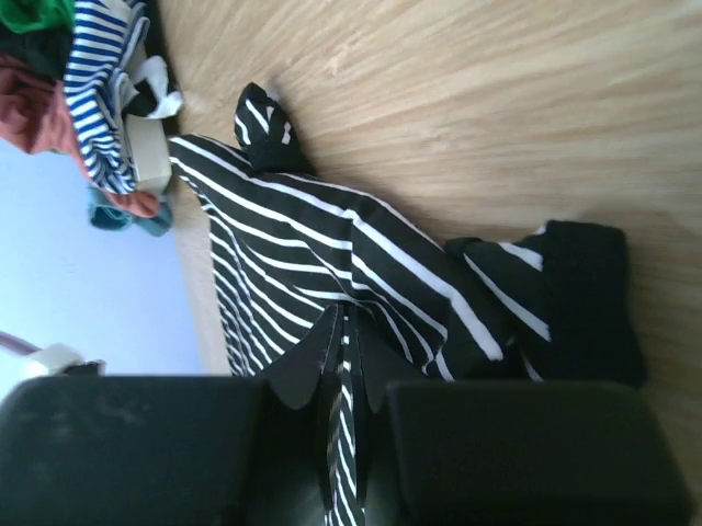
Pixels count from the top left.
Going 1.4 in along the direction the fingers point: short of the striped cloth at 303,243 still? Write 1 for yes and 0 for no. 0
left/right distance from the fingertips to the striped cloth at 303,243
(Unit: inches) left: 0.5
